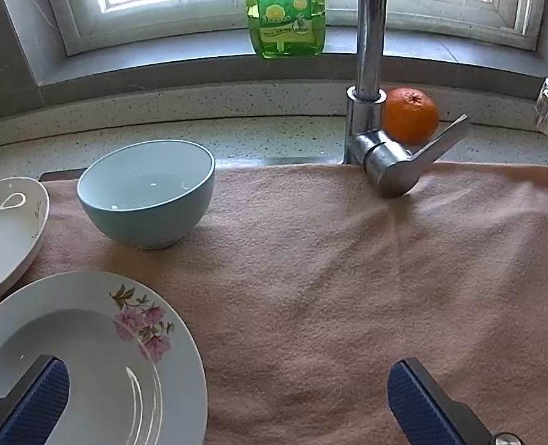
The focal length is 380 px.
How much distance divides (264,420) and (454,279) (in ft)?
0.562

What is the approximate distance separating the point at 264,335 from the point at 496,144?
410 millimetres

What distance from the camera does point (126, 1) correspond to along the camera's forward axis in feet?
1.680

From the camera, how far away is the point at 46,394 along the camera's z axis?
85 millimetres

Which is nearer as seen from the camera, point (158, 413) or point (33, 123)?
point (158, 413)

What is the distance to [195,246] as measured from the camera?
0.300m

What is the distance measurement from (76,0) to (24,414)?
631 mm

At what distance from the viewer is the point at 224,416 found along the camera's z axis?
208mm

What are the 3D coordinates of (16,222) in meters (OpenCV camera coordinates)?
(-0.268, -0.004, 0.334)

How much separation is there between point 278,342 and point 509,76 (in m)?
0.473

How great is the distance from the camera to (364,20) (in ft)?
0.885

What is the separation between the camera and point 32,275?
0.933 feet

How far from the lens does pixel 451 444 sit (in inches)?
2.85

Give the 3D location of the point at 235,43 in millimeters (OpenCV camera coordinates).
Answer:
(-47, -245, 479)

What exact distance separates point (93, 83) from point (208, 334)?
0.414 meters

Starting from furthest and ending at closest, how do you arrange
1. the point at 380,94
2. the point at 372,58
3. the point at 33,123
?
the point at 33,123 → the point at 380,94 → the point at 372,58

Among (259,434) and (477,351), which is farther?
(477,351)

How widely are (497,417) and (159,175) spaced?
12.55 inches

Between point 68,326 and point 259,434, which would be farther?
point 68,326

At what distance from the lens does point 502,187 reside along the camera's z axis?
33.1cm

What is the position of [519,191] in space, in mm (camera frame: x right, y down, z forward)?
(248, -34, 326)

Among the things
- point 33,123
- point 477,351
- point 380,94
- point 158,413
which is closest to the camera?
point 158,413

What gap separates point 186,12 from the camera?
507 mm
